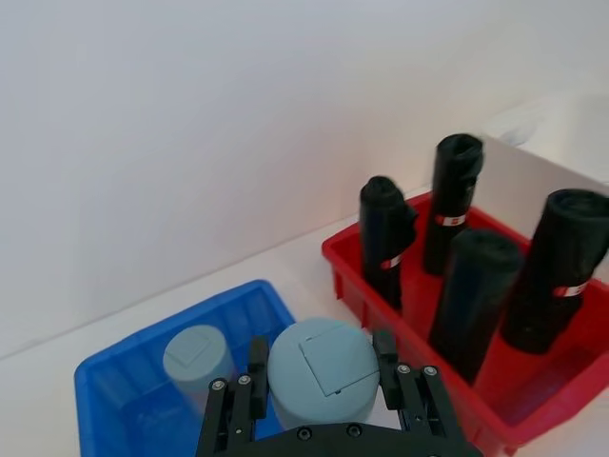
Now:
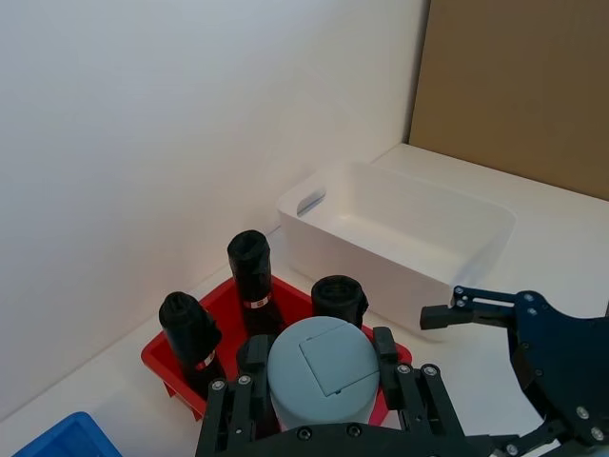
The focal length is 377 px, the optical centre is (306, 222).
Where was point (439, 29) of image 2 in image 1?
out of view
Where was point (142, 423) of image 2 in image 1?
[308, 315]
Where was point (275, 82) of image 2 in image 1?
out of view
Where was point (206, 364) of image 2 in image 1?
[391, 264]
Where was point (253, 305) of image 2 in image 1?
[447, 221]
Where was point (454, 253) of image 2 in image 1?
out of view
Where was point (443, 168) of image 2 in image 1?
out of view
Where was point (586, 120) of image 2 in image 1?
out of view
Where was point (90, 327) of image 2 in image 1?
[272, 217]
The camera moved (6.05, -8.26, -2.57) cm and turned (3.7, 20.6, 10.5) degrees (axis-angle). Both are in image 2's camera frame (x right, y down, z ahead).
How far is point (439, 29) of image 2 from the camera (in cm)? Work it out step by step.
Match in image 1: out of view, so can't triangulate
Depth: about 80.9 cm
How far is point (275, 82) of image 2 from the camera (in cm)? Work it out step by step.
Match in image 1: out of view, so can't triangulate
Depth: about 55.1 cm
